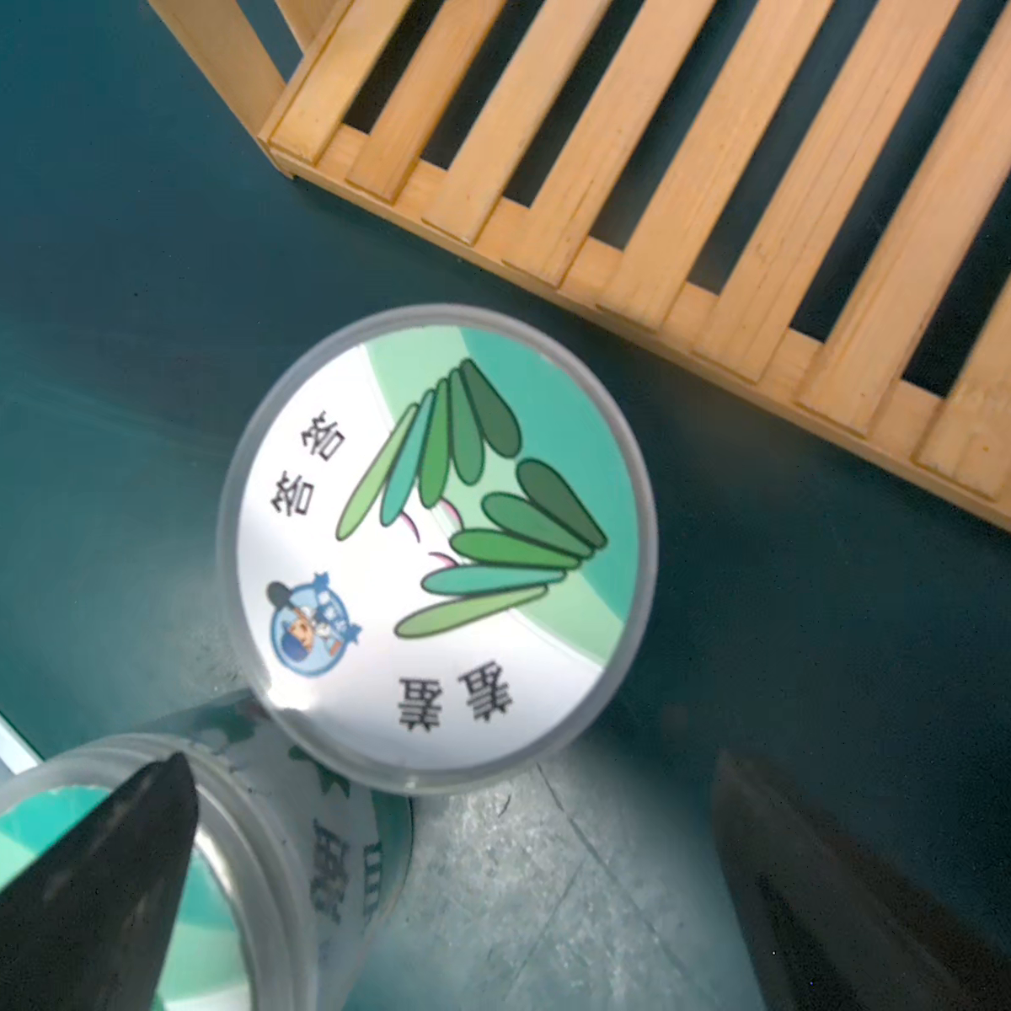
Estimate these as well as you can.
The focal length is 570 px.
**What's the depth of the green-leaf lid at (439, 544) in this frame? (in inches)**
4.2

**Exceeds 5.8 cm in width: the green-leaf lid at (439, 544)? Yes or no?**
yes

